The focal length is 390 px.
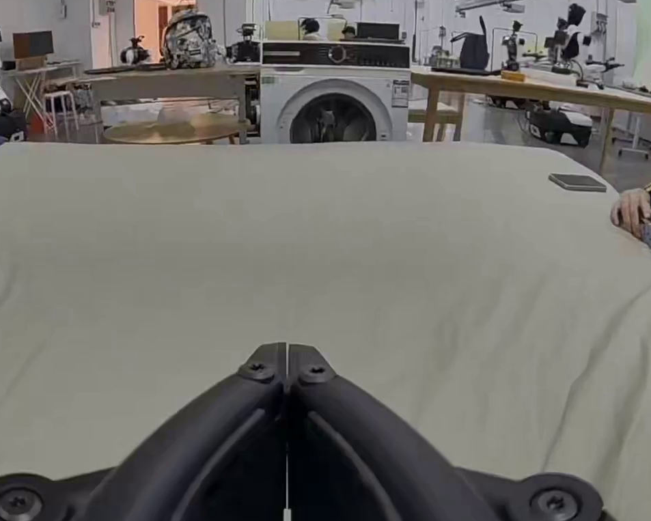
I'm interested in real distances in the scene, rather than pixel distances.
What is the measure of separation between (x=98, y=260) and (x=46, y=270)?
0.07m

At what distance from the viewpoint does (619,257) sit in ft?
1.61

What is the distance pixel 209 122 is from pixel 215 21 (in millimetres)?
4691

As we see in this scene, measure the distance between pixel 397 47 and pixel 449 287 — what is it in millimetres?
1211

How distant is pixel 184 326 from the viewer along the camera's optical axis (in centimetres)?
36.9

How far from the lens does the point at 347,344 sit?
364mm

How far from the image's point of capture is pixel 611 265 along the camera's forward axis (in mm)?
475

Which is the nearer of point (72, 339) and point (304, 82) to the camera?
point (72, 339)

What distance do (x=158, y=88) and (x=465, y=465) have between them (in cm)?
167.3

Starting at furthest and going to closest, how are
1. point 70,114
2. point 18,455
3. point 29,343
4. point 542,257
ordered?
point 70,114 → point 542,257 → point 29,343 → point 18,455

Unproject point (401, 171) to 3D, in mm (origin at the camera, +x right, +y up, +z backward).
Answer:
(164, 184, -803)

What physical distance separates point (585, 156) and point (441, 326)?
412.4 centimetres

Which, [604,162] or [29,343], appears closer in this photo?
[29,343]

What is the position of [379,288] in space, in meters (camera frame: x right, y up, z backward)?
(0.061, -0.033, -0.442)

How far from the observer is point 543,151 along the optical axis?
102.7 centimetres

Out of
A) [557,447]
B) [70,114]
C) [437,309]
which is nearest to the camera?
[557,447]

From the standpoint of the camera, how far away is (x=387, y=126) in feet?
4.82

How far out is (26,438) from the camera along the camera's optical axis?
22.5 cm

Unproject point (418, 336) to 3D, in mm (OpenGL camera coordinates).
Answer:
(91, -77, -376)

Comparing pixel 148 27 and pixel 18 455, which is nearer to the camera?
pixel 18 455

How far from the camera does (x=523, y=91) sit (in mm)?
1405

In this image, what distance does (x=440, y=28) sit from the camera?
22.893ft

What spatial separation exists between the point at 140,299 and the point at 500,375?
0.37 meters
